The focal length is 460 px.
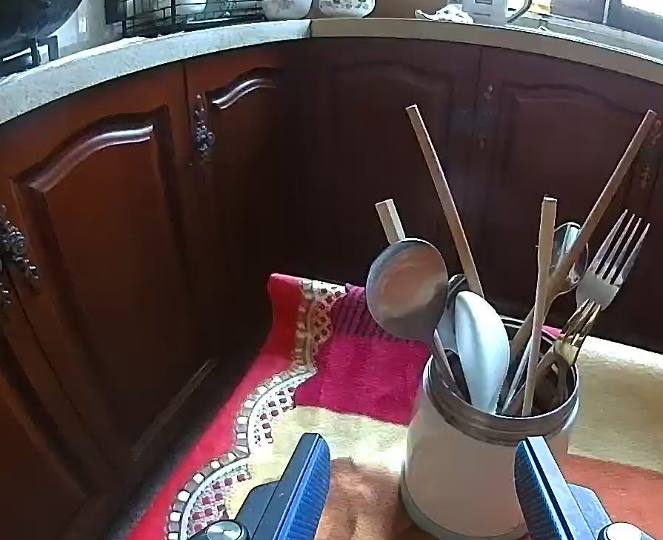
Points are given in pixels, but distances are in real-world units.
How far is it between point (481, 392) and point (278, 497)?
0.508 ft

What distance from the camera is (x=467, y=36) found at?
82.9cm

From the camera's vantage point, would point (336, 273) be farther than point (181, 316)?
Yes

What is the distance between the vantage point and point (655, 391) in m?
0.30

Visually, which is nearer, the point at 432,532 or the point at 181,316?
the point at 432,532

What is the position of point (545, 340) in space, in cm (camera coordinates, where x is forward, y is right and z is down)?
(23.5, 12.0, 3.8)

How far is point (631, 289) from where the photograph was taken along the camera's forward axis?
908 millimetres

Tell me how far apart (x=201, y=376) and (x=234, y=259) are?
262mm

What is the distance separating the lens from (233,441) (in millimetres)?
351

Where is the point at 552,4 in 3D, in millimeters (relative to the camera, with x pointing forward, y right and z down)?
(1184, 655, -904)

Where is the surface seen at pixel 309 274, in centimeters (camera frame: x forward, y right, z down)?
(135.6, -6.6, 1.1)

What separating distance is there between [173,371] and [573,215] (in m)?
0.91

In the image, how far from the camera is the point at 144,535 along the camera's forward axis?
0.28 m

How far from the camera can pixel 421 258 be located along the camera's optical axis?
184mm

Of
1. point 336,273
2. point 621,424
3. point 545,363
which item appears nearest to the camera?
point 545,363

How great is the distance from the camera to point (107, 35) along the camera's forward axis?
1058mm

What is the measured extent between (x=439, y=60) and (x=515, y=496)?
2.938 feet

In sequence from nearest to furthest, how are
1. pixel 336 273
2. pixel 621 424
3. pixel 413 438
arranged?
pixel 413 438 → pixel 621 424 → pixel 336 273

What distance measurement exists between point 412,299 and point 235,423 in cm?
24.2

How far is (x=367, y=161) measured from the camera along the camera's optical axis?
3.566ft

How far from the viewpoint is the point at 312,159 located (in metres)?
1.15

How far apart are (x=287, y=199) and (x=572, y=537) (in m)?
1.12

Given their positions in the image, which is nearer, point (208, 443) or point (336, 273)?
point (208, 443)
